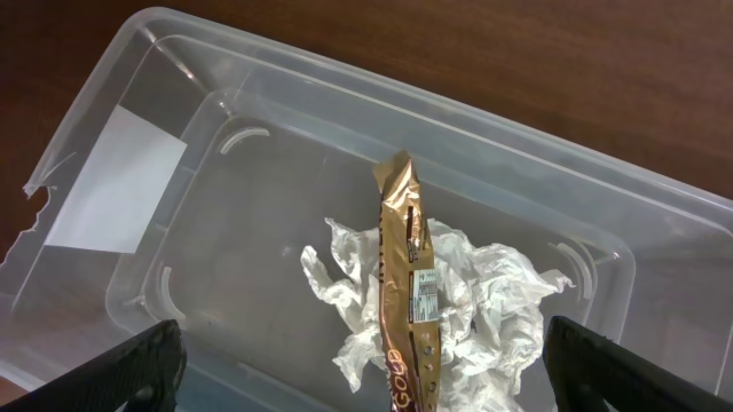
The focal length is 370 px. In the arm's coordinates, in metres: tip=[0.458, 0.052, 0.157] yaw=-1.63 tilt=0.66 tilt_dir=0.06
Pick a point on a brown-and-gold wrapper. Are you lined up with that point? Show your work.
Brown-and-gold wrapper: pixel (408, 286)
Where the gripper would land if lowered straight down: (383, 308)
Gap right in the picture ~ 0.014 m
Gap up in the picture ~ 0.013 m
Picture right, in the arm's axes = (cos(yaw), sin(yaw)) = (cos(-1.63), sin(-1.63)) = (-0.059, -0.998)
Picture up, in the arm's axes = (-sin(yaw), cos(yaw)) = (0.998, -0.059)
Move = gap right * picture right + gap up * picture up = 0.014 * (-0.059, -0.998) + 0.013 * (0.998, -0.059) = (0.012, -0.015) m
Target = tip + move = (0.458, 0.052) + (0.012, -0.015) = (0.470, 0.037) m
Length of the move = sqrt(0.012**2 + (-0.015)**2) = 0.019 m
Lined up (within 0.02 m)? 0.019 < 0.02, so yes
